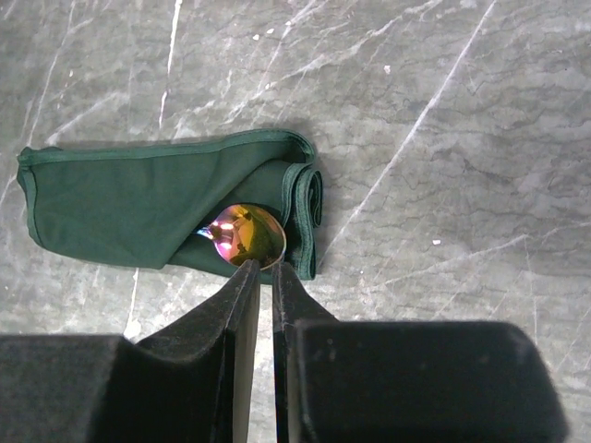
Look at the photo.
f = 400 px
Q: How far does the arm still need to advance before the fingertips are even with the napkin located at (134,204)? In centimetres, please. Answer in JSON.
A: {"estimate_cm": 11.4}
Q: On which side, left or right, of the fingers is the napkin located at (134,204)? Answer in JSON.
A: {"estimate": "left"}
